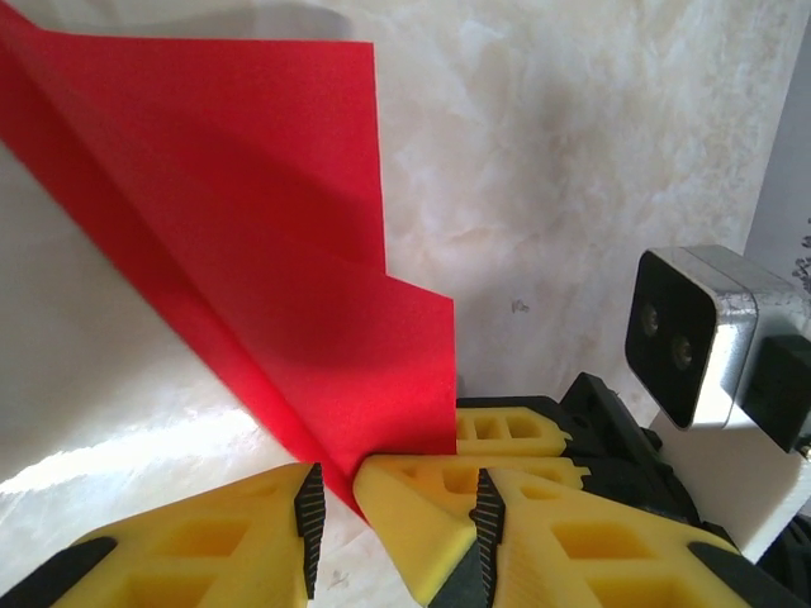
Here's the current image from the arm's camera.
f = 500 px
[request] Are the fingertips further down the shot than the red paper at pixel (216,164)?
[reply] Yep.
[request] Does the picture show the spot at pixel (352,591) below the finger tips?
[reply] Yep.
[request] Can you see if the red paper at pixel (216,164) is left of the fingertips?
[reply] Yep.
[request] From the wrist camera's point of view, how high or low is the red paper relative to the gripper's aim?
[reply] Just 5.3 centimeters up.
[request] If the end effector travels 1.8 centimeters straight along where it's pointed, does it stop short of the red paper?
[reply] Yep.
